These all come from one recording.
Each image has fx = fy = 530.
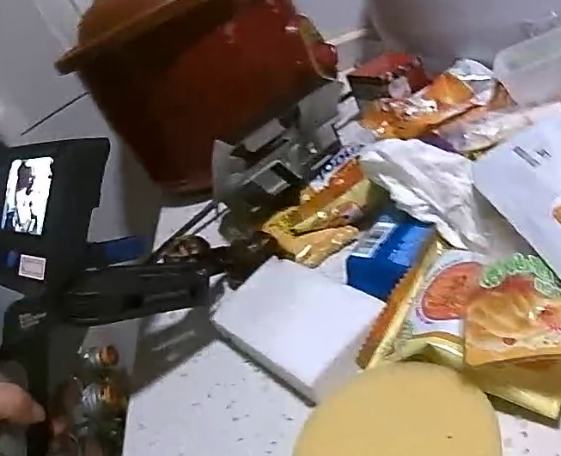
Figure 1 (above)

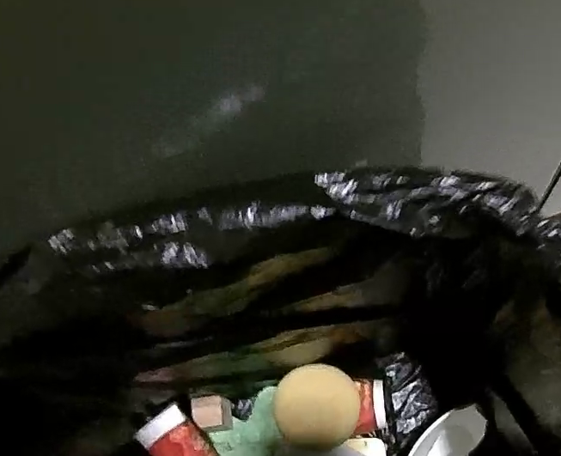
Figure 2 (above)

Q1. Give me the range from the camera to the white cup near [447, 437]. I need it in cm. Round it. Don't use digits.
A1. forty-six centimetres

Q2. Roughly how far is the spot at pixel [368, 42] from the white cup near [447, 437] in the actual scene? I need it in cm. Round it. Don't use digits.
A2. forty centimetres

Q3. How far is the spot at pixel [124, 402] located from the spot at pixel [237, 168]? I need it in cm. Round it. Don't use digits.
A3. thirty-four centimetres

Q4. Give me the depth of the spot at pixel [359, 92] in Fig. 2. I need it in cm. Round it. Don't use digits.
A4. twenty-three centimetres

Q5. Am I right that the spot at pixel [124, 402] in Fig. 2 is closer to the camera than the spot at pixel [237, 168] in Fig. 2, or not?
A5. no

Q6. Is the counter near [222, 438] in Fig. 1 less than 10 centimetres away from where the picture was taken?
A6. no

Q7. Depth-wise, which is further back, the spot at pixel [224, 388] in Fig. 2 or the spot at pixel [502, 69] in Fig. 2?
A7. the spot at pixel [224, 388] in Fig. 2

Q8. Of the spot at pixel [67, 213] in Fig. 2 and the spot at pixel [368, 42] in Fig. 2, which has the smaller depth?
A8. the spot at pixel [368, 42] in Fig. 2

